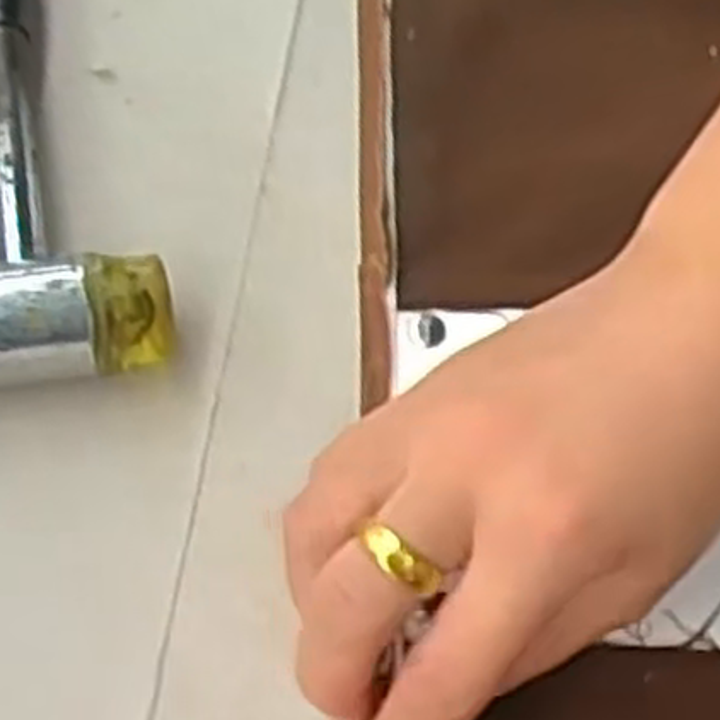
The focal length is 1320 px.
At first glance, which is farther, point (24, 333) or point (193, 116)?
point (193, 116)

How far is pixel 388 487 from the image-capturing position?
0.257 m

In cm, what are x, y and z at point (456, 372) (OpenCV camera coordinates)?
(2.0, 0.3, 27.6)

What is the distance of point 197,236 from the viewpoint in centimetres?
34.7

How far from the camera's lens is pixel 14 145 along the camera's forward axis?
1.081 feet

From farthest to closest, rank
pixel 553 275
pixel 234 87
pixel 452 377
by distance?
pixel 234 87 → pixel 553 275 → pixel 452 377

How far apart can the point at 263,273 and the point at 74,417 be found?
64mm

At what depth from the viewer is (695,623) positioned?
0.302 meters

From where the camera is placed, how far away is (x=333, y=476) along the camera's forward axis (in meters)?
0.264

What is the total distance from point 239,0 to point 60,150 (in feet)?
0.276

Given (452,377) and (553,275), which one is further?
(553,275)

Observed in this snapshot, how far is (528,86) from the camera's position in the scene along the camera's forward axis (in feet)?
1.214

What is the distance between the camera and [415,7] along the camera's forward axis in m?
0.383

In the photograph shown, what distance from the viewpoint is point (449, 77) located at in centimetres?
37.0

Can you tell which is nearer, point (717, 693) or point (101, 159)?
point (717, 693)

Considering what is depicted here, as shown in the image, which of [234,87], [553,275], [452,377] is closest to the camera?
[452,377]

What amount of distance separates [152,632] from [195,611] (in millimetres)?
11

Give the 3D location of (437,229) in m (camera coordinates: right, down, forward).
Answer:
(0.020, -0.034, 0.345)

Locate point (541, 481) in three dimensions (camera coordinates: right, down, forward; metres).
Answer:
(0.034, 0.023, 0.245)

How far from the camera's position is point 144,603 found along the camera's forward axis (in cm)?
29.9

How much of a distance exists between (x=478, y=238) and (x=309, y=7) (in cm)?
9.9

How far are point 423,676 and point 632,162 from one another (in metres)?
0.164

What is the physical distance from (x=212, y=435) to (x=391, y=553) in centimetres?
8.7
